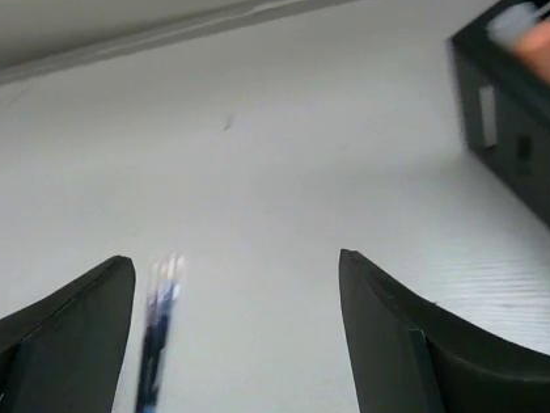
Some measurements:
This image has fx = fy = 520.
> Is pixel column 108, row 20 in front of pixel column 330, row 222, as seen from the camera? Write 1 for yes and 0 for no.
0
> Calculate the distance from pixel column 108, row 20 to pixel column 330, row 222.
Roughly 407 millimeters.
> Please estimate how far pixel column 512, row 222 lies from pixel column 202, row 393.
Roughly 265 millimeters.
